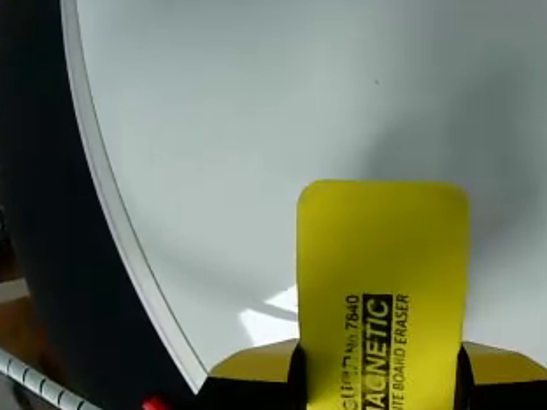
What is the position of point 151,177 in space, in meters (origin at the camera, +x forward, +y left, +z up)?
(0.209, 0.072, 0.015)

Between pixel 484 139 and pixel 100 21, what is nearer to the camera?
pixel 484 139

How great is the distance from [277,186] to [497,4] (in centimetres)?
15.7

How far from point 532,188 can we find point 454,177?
4.2cm

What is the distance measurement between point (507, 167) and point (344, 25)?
11.4 cm

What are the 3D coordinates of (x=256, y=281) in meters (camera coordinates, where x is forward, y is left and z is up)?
(0.192, 0.010, -0.039)

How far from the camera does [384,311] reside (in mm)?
90

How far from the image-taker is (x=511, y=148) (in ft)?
0.506

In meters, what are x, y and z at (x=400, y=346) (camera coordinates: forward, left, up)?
(0.089, -0.032, -0.038)

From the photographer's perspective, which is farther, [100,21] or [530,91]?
[100,21]

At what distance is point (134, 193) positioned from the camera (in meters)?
0.213

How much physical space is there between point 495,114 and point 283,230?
123 millimetres

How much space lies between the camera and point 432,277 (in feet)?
0.283

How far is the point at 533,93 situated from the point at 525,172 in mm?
44

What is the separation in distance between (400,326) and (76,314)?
0.238 m

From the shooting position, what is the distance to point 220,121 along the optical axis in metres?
0.196

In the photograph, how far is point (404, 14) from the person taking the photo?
0.168 meters

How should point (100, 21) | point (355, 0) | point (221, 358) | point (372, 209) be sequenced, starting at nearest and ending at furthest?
point (372, 209), point (355, 0), point (221, 358), point (100, 21)

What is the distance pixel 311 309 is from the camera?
0.097 metres

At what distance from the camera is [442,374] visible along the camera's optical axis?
8.6 centimetres

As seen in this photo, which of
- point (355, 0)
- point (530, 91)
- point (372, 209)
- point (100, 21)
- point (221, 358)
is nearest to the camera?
point (372, 209)

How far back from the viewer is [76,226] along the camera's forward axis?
23.1 centimetres

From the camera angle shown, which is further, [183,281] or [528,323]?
[183,281]
